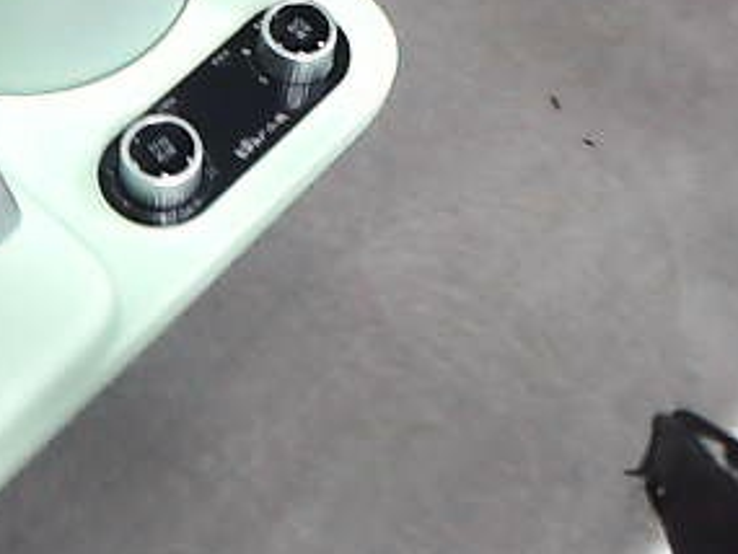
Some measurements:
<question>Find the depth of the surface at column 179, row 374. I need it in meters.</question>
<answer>0.50 meters.</answer>
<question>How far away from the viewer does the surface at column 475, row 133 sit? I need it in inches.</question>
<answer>23 inches.</answer>
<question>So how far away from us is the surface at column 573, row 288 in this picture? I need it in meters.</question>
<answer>0.55 meters.</answer>
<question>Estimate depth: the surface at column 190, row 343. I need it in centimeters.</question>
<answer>51 centimeters.</answer>
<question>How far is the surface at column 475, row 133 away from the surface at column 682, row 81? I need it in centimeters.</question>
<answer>12 centimeters.</answer>
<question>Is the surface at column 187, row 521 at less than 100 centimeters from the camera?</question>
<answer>Yes.</answer>
